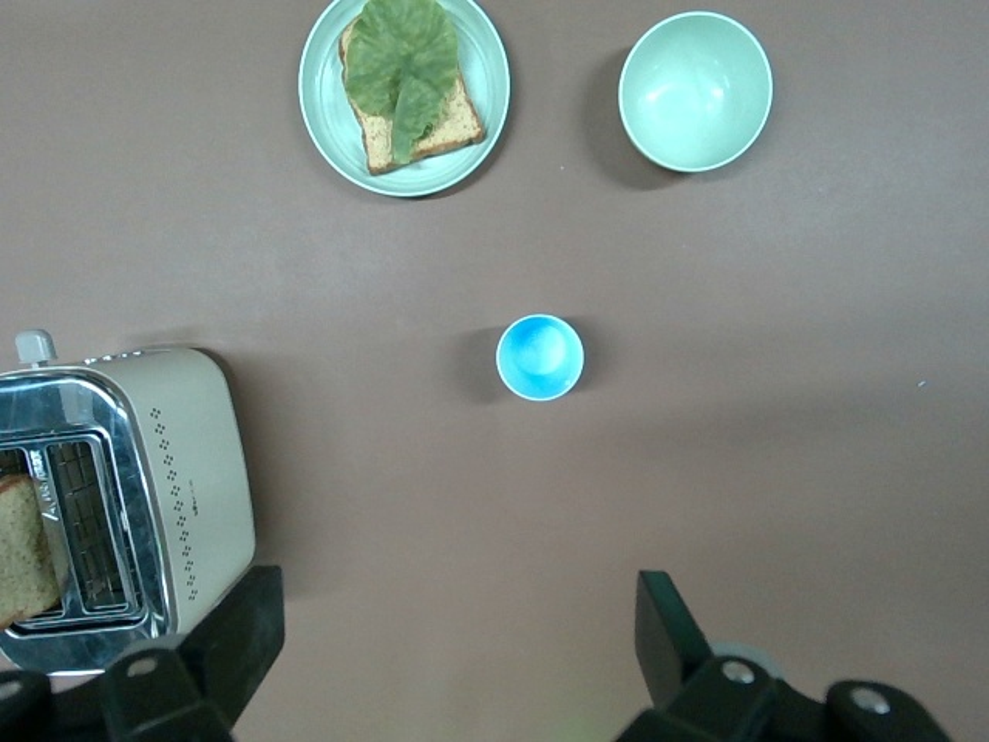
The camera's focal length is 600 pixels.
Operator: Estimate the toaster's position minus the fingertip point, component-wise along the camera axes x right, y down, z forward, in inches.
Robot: (-10.7, -0.6, 11.2)
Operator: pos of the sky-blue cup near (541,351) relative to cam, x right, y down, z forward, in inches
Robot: (1.7, -1.0, 23.6)
